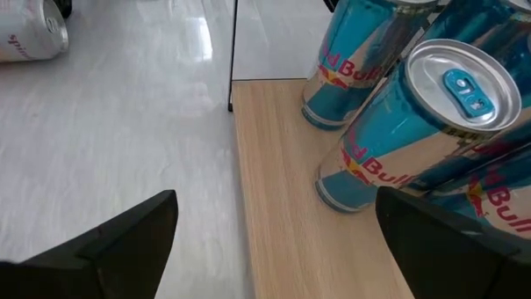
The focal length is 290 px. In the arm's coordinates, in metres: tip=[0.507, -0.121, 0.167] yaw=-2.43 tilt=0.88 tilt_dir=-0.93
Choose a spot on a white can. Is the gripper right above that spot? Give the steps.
White can: pixel (17, 26)
Where the gripper would land: (248, 262)
Gap right in the picture ≈ -0.229 m
Gap up in the picture ≈ 0.206 m
Picture right, in the arm's axes = (cos(yaw), sin(yaw)) = (cos(-2.43), sin(-2.43)) = (-0.757, -0.653)
Picture up, in the arm's axes = (-sin(yaw), cos(yaw)) = (0.653, -0.757)
Move = gap right * picture right + gap up * picture up = -0.229 * (-0.757, -0.653) + 0.206 * (0.653, -0.757) = (0.308, -0.006) m
New position = tip + move = (0.507, -0.121) + (0.308, -0.006) = (0.815, -0.127) m
Distance to move = sqrt(0.308^2 + (-0.006)^2) = 0.308 m
Lined up (within 0.02 m)? 0.308 >= 0.02, so no
